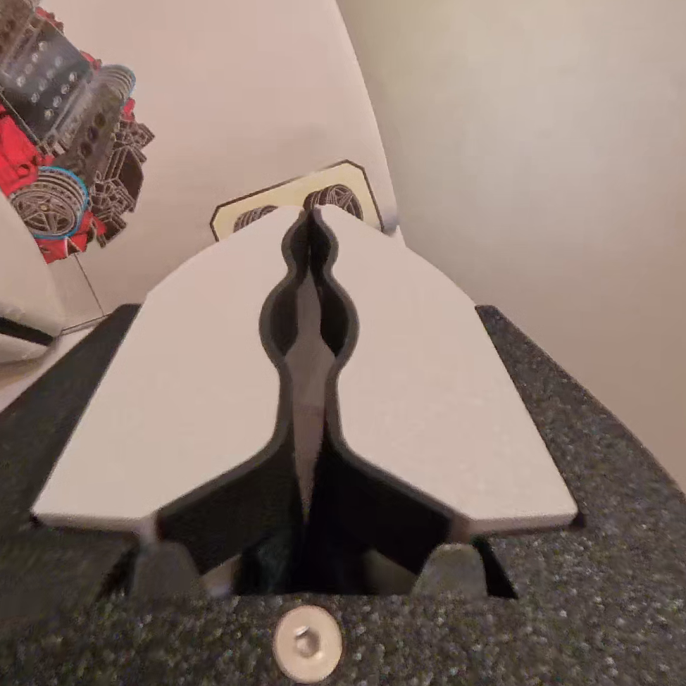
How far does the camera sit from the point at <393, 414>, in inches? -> 3.1
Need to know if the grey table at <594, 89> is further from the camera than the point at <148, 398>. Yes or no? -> yes
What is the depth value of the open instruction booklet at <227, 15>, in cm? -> 15.6
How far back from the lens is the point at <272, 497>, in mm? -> 76
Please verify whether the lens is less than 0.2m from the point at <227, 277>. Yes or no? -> yes
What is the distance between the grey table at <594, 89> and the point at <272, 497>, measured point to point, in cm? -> 14.8
